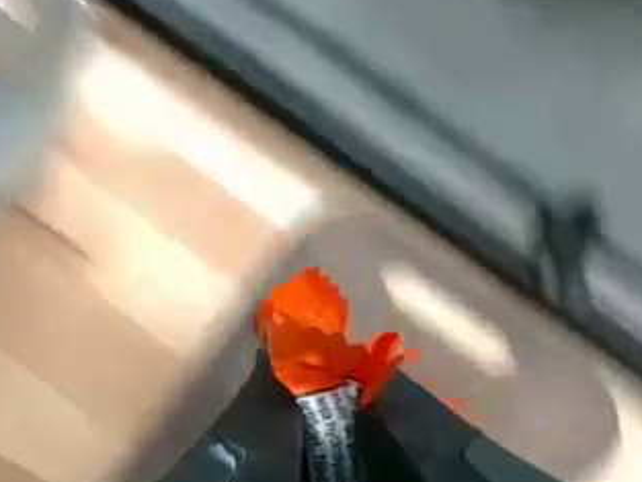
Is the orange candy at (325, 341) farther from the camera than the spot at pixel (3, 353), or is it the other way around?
spot at pixel (3, 353)
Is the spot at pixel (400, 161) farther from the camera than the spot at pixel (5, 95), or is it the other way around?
spot at pixel (400, 161)
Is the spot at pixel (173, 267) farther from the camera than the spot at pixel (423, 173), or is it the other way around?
spot at pixel (423, 173)
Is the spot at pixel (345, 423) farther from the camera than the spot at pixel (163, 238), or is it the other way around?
spot at pixel (163, 238)
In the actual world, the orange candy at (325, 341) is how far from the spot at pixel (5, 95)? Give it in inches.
10.5
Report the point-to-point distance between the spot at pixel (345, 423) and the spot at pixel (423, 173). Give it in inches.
11.5
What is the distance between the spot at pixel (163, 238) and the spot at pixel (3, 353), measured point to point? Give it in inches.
3.4
